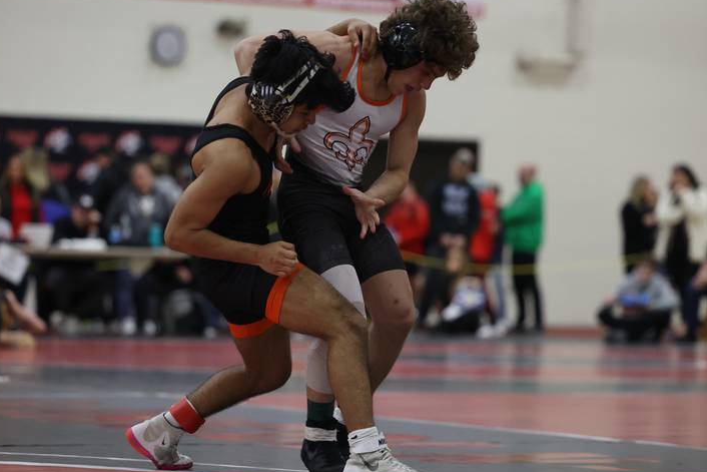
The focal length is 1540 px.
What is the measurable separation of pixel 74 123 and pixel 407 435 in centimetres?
1359

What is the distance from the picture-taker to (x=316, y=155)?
5383 millimetres

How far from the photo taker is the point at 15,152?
19085mm

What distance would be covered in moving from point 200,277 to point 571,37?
1743cm

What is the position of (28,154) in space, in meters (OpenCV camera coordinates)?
(-3.41, -0.85, 16.18)

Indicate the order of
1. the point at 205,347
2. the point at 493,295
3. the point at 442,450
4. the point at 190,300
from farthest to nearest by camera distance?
the point at 493,295
the point at 190,300
the point at 205,347
the point at 442,450

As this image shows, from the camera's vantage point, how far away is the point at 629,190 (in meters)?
21.8

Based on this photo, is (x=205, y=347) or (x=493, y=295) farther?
(x=493, y=295)

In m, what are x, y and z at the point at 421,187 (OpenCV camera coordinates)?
(0.96, -0.68, 21.75)

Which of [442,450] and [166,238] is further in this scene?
[442,450]

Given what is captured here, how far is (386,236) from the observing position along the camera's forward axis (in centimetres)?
545

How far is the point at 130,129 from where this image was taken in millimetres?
19849

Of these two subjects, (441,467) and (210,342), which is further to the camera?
(210,342)

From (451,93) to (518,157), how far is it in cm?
135

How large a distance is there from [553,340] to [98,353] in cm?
648

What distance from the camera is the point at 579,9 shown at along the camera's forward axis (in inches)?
862

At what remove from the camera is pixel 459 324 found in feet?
57.4

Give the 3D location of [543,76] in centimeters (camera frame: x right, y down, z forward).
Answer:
(269, -226, 2183)

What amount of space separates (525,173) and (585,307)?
4351mm

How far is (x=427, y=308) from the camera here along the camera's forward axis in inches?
702

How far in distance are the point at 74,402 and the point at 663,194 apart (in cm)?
1210

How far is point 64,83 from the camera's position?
19.6m

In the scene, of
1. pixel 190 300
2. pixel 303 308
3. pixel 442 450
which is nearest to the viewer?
pixel 303 308
